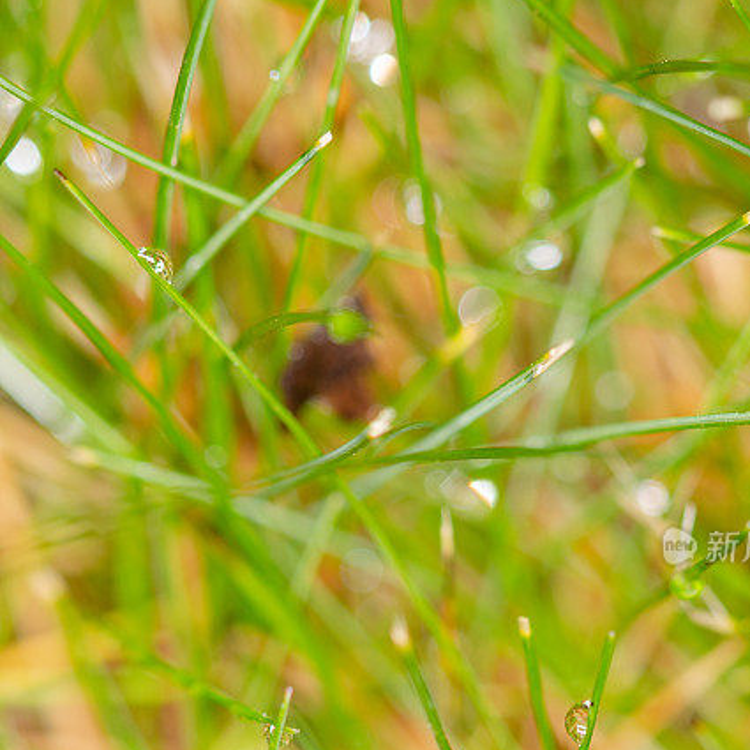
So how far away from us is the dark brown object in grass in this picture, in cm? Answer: 20.1 cm.
